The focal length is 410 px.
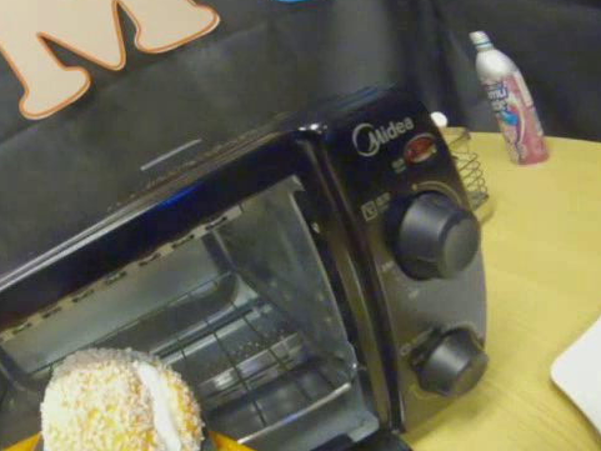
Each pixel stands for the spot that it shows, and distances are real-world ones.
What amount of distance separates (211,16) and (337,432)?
0.65 meters

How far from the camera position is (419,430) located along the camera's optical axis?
220mm

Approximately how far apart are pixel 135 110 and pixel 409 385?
561mm

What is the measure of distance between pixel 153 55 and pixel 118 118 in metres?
0.13

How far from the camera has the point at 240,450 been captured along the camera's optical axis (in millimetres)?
115

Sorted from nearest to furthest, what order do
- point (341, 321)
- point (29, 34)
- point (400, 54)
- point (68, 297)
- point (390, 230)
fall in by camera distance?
point (68, 297)
point (390, 230)
point (341, 321)
point (29, 34)
point (400, 54)

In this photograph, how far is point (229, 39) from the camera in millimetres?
600

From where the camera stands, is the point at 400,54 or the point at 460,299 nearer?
the point at 460,299

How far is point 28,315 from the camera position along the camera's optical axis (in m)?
0.11

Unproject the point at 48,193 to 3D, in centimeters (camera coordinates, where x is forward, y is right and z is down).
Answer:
(53.6, -37.5, -6.7)

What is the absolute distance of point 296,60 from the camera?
0.65 m

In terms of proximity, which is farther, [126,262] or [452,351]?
[452,351]

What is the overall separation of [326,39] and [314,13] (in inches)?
2.37

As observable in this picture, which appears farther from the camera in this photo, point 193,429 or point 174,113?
point 174,113

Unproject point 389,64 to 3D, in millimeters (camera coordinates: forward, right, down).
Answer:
(727, 202, -347)

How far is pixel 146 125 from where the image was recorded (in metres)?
0.58

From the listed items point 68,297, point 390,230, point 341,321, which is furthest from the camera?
point 341,321

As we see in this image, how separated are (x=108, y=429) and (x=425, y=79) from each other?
856 millimetres

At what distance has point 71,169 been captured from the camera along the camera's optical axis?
54.4 centimetres

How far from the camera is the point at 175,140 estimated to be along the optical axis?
0.60 m

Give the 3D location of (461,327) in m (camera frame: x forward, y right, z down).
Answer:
(0.189, 0.085, 0.052)

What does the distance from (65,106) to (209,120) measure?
0.22 metres

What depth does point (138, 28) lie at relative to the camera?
535 millimetres
